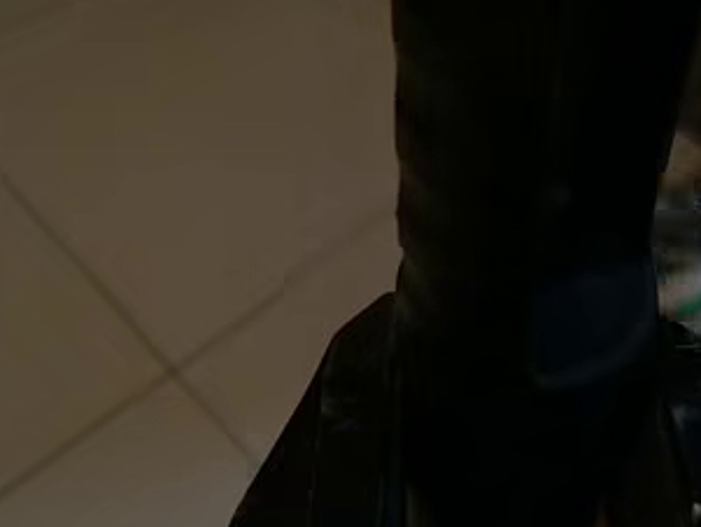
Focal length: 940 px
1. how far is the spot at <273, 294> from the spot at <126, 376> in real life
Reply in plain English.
A string stretched from the spot at <126, 376> to the spot at <273, 294> would measure 157 mm.
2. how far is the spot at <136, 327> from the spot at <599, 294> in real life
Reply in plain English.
A string stretched from the spot at <599, 294> to the spot at <136, 327> would measure 882 mm.
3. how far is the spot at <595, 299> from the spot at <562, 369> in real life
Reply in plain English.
A string stretched from the spot at <562, 369> to the spot at <595, 299> would measure 7 mm.
